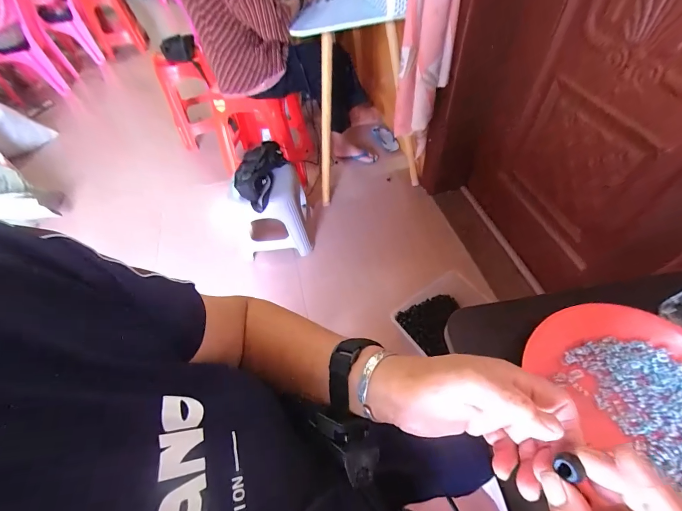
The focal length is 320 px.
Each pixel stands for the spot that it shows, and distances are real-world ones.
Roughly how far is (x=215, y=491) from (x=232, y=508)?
0.047ft

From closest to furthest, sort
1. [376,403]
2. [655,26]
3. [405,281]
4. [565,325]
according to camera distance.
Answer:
1. [376,403]
2. [565,325]
3. [655,26]
4. [405,281]

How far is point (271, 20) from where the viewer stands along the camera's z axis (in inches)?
40.07

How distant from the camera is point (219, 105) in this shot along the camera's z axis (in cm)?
132.0

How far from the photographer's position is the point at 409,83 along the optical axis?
1.171 metres

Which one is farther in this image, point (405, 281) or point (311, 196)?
point (405, 281)

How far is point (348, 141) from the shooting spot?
1985 mm

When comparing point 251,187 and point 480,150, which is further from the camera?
point 480,150

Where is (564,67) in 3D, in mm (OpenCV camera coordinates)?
(634, -533, 899)

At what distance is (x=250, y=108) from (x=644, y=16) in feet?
4.213

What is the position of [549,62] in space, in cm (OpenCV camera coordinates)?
(60.1, -55.8, 91.4)

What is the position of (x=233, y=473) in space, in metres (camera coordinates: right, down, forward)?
(-0.068, 0.138, 0.200)

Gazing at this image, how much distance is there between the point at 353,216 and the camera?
177.9cm

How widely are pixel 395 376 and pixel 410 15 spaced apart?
47.03 inches

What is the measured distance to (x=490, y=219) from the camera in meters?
1.572

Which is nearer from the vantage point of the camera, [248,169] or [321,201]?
[248,169]

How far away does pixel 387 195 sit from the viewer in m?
1.718

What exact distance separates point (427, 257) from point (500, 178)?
1.826 ft

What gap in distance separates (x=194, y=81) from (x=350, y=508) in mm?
2030

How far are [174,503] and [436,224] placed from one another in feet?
5.524

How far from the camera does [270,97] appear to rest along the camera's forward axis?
1.374 meters

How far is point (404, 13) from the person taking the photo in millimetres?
1029

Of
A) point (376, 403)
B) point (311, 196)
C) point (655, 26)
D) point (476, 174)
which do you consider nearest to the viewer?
point (376, 403)
